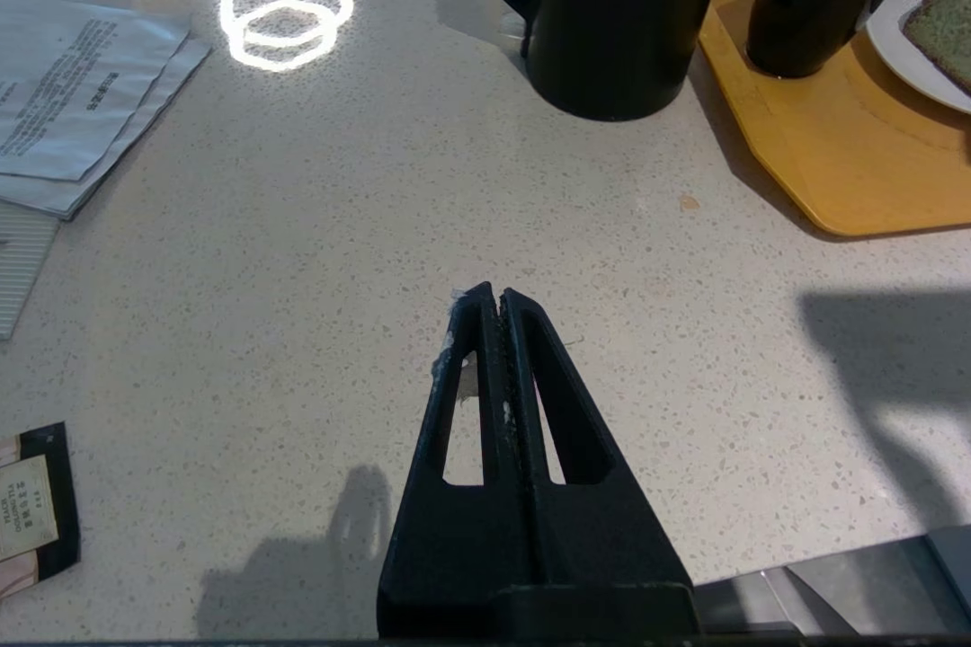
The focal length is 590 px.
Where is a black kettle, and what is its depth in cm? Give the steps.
Location: (608, 48)
Edges: (525, 60), (690, 60)
Span in pixels = 690 − 525 = 165 px
True span ≈ 12.6 cm
Distance from the camera = focal length × true span ÷ span in pixels = 590 × 12.6 ÷ 165 = 45.1 cm
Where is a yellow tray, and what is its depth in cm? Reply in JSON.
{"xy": [892, 164], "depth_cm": 43.6}
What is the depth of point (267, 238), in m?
0.415
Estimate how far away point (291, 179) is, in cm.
44.1
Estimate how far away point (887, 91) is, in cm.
47.3
